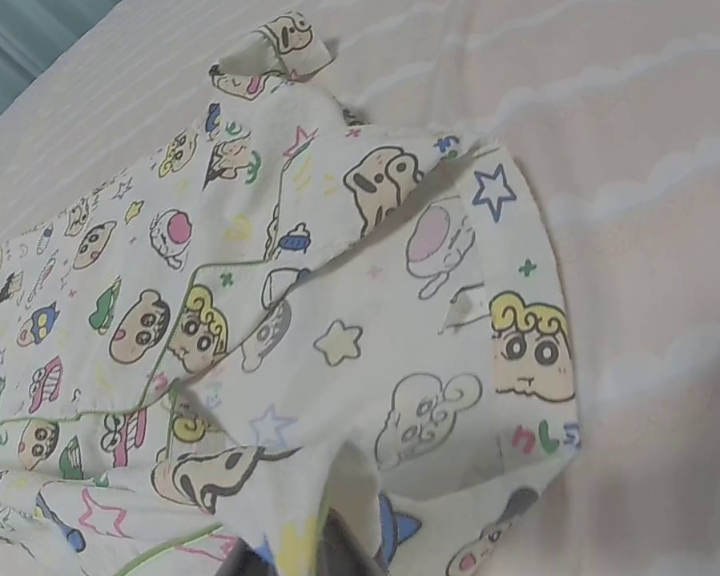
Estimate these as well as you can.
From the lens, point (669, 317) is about 153 mm away.
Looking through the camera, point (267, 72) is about 290 mm away.
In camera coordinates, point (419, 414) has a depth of 170 mm.
